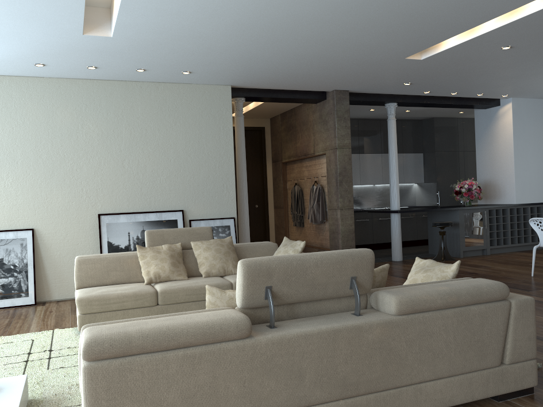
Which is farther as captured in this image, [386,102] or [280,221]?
[280,221]

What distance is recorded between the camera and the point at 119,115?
7149 millimetres

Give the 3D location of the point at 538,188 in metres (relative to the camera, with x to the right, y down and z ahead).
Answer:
(5.27, -0.30, 10.07)

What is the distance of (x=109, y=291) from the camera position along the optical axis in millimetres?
5110

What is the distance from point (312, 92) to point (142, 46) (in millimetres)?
3600

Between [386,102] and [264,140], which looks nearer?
[386,102]

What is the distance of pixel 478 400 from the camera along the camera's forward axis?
3.00 metres

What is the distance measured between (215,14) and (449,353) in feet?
11.8

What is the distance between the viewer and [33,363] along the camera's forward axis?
4.04 m

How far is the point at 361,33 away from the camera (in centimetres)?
552

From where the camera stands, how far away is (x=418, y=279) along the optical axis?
3.58m

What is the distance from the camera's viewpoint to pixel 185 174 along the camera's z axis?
24.6 feet

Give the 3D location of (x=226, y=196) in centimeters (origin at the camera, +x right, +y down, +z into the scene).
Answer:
(-68, -11, 772)

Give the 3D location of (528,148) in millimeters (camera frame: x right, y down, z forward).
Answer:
(5050, -1082, 9985)

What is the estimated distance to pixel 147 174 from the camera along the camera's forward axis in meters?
7.29

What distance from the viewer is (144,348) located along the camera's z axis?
2.21 m

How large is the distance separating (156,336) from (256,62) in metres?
4.91

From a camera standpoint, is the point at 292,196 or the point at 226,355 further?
the point at 292,196

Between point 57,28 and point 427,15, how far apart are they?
3.64 metres

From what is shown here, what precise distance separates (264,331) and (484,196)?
9253 mm

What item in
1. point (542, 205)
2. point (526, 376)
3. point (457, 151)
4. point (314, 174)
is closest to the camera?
point (526, 376)

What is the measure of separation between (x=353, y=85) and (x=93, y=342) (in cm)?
679

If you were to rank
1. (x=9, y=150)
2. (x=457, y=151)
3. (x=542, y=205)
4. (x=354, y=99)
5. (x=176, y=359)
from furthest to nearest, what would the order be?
(x=457, y=151), (x=542, y=205), (x=354, y=99), (x=9, y=150), (x=176, y=359)
